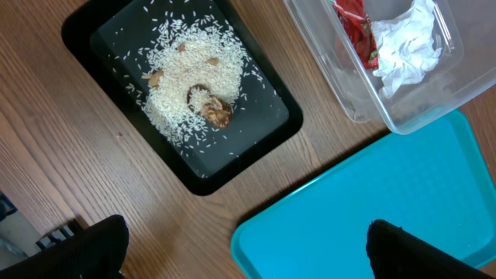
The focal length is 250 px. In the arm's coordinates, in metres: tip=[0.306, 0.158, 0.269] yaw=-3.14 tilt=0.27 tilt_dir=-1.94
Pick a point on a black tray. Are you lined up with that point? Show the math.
Black tray: at (264, 124)
Where the gripper would land: (229, 125)
Error right in the picture ≈ 0.050 m
Error up in the picture ≈ 0.001 m
Picture right, in the arm's axes = (cos(yaw), sin(yaw)) = (cos(-3.14), sin(-3.14)) = (-1.000, -0.002)
Picture up, in the arm's axes = (-sin(yaw), cos(yaw)) = (0.002, -1.000)
Move = error right × picture right + error up × picture up = 0.050 × (-1.000, -0.002) + 0.001 × (0.002, -1.000) = (-0.050, -0.001) m
Target = tip + move = (0.306, 0.158) + (-0.050, -0.001) = (0.256, 0.157) m
Length of the move = √((-0.050)² + (-0.001)²) = 0.050 m
Lined up (within 0.02 m)? 0.050 ≥ 0.02, so no
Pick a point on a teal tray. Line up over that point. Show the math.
Teal tray: at (414, 182)
Where the gripper would land: (229, 125)
Error right in the picture ≈ 0.298 m
Error up in the picture ≈ -0.094 m
Picture right, in the arm's axes = (cos(yaw), sin(yaw)) = (cos(-3.14), sin(-3.14)) = (-1.000, -0.002)
Picture up, in the arm's axes = (-sin(yaw), cos(yaw)) = (0.002, -1.000)
Move = error right × picture right + error up × picture up = 0.298 × (-1.000, -0.002) + (-0.094) × (0.002, -1.000) = (-0.298, 0.093) m
Target = tip + move = (0.306, 0.158) + (-0.298, 0.093) = (0.008, 0.251) m
Length of the move = √((-0.298)² + 0.093²) = 0.312 m
Already lined up (within 0.02 m)? 0.312 ≥ 0.02, so no
